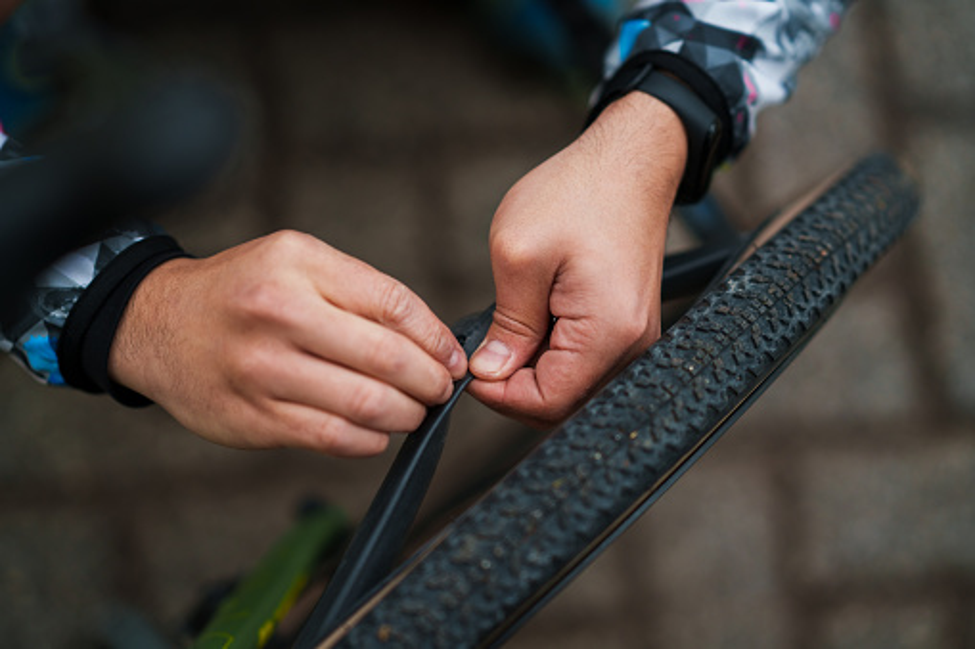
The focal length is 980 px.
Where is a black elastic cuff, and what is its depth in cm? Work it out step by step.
Location: (108, 316)
Edge pixels: (77, 387), (148, 238)
Size in pixels = sqrt((148 - 77)**2 + (387 - 238)**2) = 165 px
Actual size ~ 7.2 cm
Depth = focal length * actual size / size in pixels = 980 * 7.2 / 165 = 42.8 cm
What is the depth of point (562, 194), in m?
0.433
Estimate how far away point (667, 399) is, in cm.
34.4
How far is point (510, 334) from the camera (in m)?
0.433
